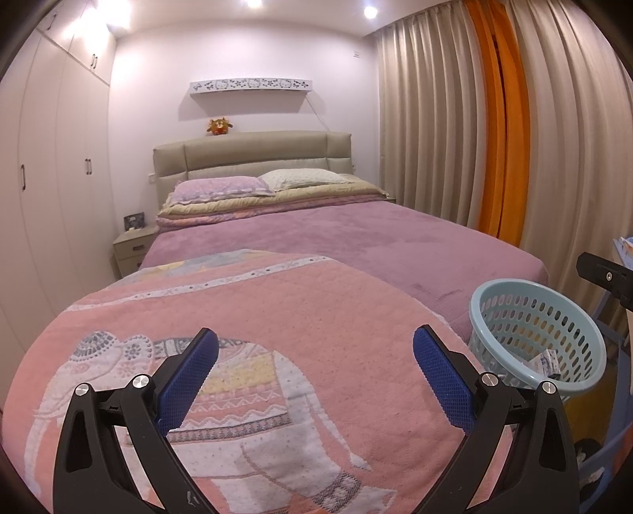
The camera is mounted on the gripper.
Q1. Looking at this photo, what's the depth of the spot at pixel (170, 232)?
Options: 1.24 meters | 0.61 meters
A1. 1.24 meters

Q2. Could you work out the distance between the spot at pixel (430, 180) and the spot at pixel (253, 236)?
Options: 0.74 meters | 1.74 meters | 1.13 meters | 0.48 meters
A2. 1.74 meters

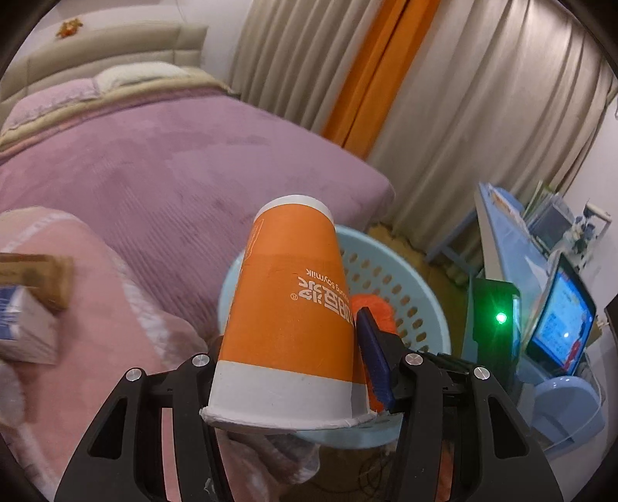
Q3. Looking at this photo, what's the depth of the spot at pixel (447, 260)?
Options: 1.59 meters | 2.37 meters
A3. 1.59 meters

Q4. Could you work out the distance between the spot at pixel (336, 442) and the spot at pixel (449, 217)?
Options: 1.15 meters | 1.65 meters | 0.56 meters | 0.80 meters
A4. 1.65 meters

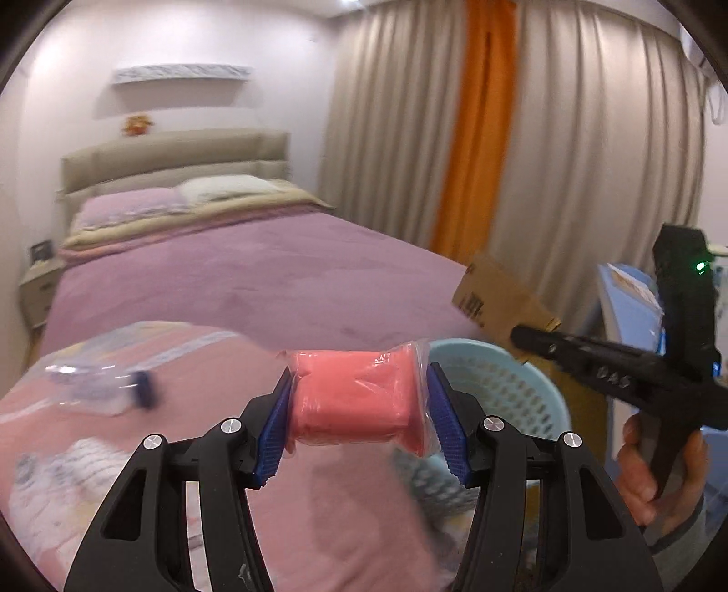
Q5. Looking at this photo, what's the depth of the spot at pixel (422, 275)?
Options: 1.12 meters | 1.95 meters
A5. 1.12 meters

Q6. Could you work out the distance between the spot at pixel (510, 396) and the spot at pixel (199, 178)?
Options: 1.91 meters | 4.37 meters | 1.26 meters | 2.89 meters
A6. 1.91 meters

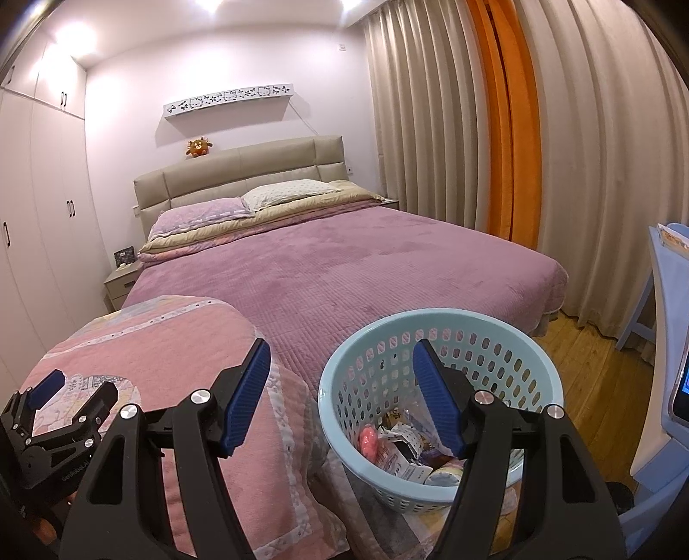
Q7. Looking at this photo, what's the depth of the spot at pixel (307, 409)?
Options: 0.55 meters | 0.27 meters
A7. 0.27 meters

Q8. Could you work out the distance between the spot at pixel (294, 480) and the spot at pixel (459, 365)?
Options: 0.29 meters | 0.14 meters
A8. 0.29 meters

